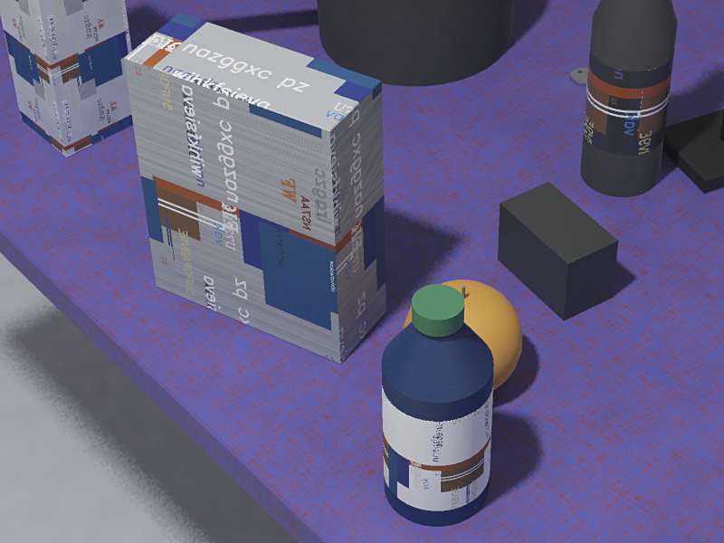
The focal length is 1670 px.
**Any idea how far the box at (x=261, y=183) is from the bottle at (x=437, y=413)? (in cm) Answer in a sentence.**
They're about 20.4 cm apart.

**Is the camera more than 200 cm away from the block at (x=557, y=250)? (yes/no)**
no

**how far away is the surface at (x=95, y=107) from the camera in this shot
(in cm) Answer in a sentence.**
I'd say 130.6 cm.

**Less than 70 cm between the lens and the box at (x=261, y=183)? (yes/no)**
no

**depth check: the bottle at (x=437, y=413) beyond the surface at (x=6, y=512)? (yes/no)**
no

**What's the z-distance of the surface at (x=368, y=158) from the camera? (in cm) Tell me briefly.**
About 106.3 cm from the camera.

